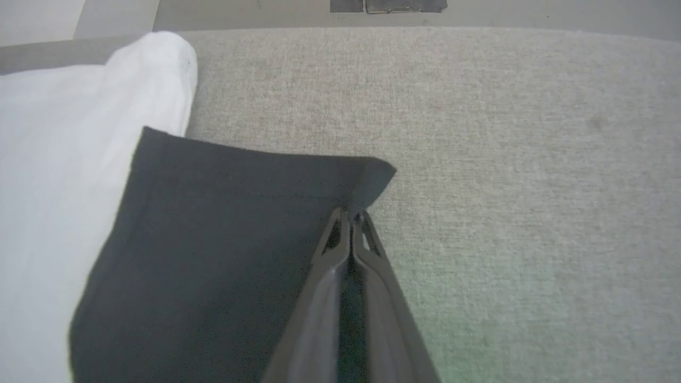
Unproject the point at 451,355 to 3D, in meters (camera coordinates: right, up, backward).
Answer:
(0.041, -0.061, -0.096)

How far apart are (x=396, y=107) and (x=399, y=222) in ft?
0.186

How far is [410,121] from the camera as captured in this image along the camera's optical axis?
122 mm

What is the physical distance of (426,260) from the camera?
104mm

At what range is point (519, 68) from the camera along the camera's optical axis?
0.135 metres

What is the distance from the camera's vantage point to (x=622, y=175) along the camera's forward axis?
0.115m

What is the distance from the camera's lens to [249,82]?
135 millimetres

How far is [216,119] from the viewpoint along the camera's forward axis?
0.425ft

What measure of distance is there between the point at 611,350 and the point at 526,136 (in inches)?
3.67

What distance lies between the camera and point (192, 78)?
13.5 centimetres

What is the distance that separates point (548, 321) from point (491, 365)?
28mm

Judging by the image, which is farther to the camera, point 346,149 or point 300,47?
point 300,47

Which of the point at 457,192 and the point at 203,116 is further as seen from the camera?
the point at 203,116

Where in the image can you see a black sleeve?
(213,240)

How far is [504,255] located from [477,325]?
0.030 m

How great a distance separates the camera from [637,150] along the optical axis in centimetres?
11.9

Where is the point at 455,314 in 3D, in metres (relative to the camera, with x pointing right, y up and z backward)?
(0.044, -0.047, -0.100)
